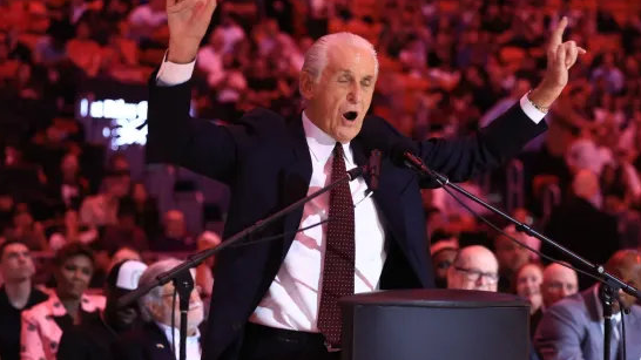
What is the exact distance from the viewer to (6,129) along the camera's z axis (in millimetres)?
23420

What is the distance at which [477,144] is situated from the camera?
7.41m

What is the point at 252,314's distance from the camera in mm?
6826

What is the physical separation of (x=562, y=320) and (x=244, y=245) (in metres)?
5.03

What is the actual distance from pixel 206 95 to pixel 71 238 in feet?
16.8

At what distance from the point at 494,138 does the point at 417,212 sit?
47cm

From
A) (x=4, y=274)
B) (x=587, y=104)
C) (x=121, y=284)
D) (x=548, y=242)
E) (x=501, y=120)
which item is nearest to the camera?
(x=548, y=242)

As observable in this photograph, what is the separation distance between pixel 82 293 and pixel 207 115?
33.2ft

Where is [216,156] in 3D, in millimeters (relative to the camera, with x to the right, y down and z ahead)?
(-258, -58, 6826)

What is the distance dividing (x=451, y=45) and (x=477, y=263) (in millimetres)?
19821

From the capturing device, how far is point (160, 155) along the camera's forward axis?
21.7ft

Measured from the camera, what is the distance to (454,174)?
7.34 meters

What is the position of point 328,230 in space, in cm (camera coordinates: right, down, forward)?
(2, 13, 682)

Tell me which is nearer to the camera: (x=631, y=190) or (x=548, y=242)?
(x=548, y=242)

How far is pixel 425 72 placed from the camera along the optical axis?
30.8 m

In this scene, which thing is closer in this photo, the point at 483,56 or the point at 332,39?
the point at 332,39

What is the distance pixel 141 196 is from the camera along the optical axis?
22.3 m

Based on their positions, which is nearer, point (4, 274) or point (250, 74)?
point (4, 274)

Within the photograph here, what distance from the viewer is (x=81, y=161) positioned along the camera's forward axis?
23.4m

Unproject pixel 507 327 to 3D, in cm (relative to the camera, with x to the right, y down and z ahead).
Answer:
(41, 32, 603)

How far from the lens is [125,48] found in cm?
2700

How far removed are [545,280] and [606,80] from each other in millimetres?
17770

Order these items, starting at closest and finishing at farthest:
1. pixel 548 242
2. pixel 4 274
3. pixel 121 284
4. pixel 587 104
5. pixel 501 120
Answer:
pixel 548 242, pixel 501 120, pixel 121 284, pixel 4 274, pixel 587 104
